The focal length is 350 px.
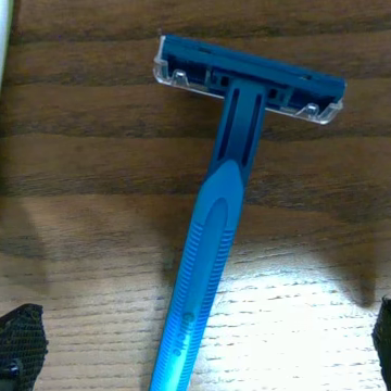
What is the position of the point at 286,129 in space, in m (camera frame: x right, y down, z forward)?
(0.023, -0.016, 0.088)

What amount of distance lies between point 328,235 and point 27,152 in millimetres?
84

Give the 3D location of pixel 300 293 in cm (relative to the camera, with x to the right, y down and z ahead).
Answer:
(3.0, 2.8, 10.0)

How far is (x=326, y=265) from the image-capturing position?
0.098 metres

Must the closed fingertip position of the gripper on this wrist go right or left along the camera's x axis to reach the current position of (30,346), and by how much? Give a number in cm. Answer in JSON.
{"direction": "left", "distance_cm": 4.5}

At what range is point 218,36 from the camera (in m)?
0.083

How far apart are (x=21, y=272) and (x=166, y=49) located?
7.7 cm

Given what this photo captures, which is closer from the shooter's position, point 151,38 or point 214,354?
point 151,38

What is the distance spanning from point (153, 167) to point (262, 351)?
6.5 centimetres

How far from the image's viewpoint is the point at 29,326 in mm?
93

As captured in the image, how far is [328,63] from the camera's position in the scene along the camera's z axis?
3.27 inches

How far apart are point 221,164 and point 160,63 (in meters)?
0.026

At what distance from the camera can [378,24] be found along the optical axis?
0.262ft

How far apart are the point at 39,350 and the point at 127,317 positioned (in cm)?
2.5

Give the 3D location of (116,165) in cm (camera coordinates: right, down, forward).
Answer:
(-2.1, -0.8, 9.4)

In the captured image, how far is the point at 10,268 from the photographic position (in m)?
0.105

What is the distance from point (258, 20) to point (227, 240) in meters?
0.052

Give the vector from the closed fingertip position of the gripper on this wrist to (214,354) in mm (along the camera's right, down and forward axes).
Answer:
(5, 15, 13)

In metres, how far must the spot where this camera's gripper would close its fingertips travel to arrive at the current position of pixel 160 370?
0.018

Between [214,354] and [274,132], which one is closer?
[274,132]

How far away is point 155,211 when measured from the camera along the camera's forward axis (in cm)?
9.6

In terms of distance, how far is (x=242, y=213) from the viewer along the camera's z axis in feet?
0.311

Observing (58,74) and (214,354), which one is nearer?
(58,74)

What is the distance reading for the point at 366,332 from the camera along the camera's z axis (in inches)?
4.04
